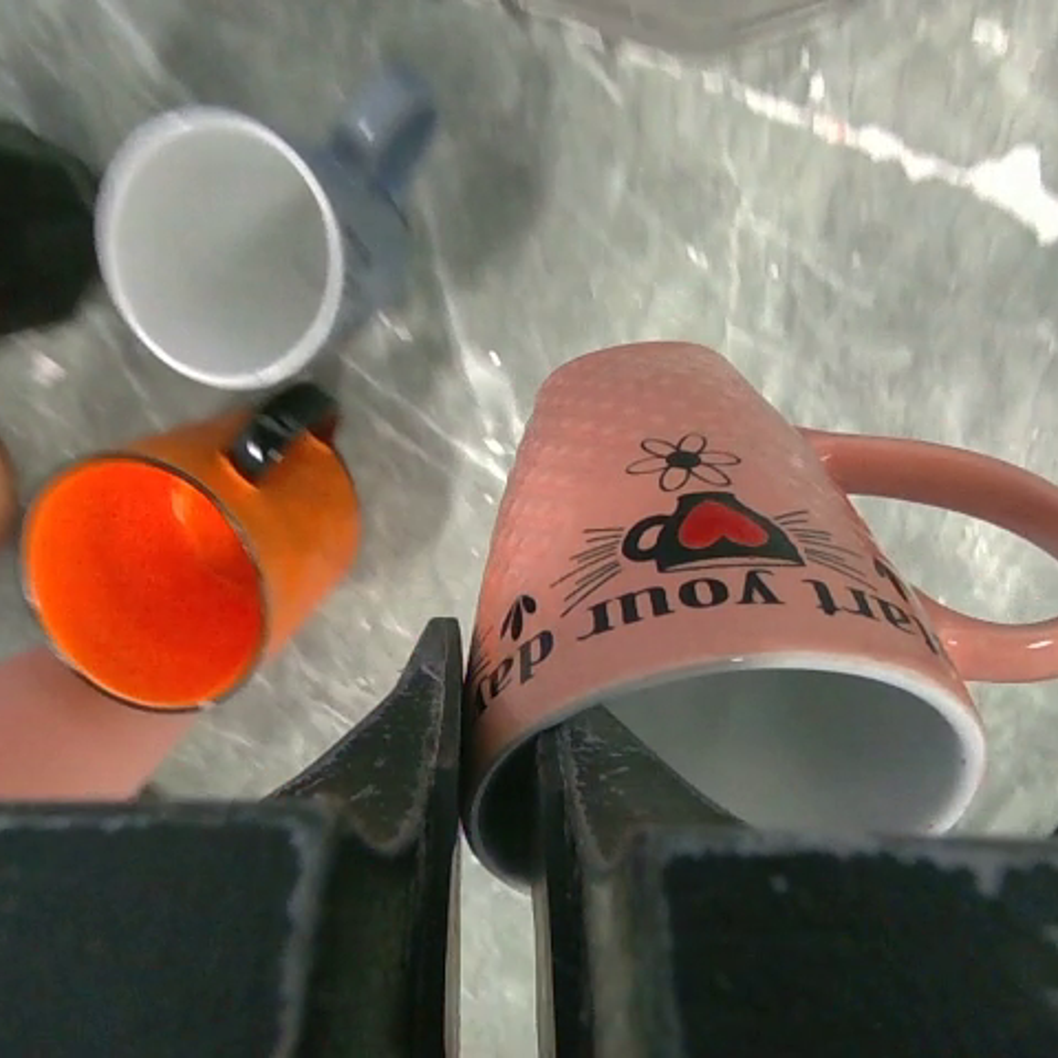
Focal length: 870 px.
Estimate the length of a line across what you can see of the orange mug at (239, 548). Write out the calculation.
Physical size ≈ 11.2 cm
Endpoints: (41, 617), (355, 509)
Size in pixels = √((355 - 41)² + (617 - 509)²) = 332 px
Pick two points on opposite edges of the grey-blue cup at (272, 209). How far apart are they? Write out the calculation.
Physical size ≈ 6.1 cm
Endpoints: (255, 122), (303, 368)
Size in pixels = √((303 - 255)² + (368 - 122)²) = 251 px
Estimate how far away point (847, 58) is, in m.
0.253
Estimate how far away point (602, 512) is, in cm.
11.8
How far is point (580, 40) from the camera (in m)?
0.267
